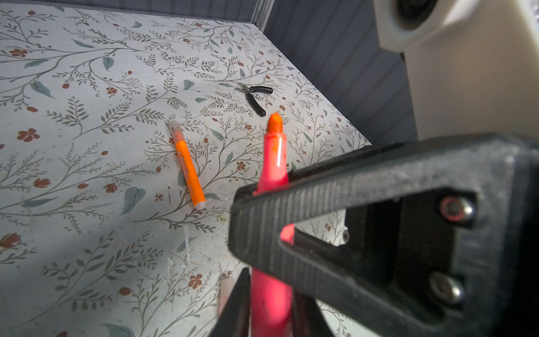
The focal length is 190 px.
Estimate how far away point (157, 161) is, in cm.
25.5
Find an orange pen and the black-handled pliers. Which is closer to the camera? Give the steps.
Orange pen: at (187, 166), depth ≈ 25.6 cm
Black-handled pliers: at (250, 97), depth ≈ 40.5 cm
Compare the depths: 25.6 < 40.5
Closer to the camera: orange pen
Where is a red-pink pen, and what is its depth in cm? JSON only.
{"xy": [275, 163], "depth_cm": 6.7}
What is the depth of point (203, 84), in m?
0.374
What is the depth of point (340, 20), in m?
0.542
